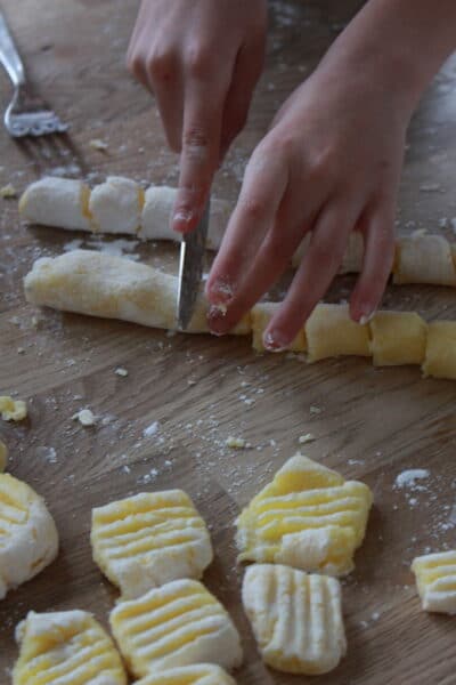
<question>How far does the camera sit from the knife?
[a] 22.8 in [b] 33.6 in</question>
<answer>a</answer>
